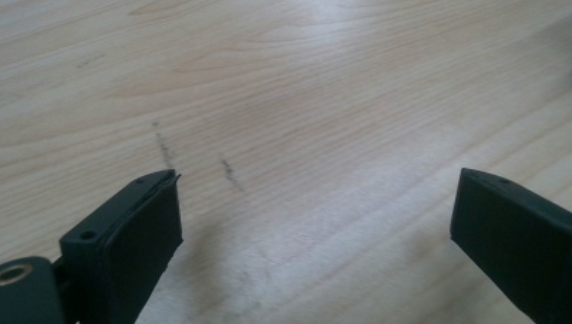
Operator: Please compare pixel column 410, row 189 and pixel column 292, row 56 and say which is nearer to the camera.
Robot: Pixel column 410, row 189.
Operator: Depth check: which is nearer the camera, pixel column 322, row 76 or pixel column 406, row 161?
Robot: Pixel column 406, row 161.
Operator: How far are pixel column 410, row 189 and pixel column 322, row 76 from each other (metres)?
Robot: Around 0.065m.
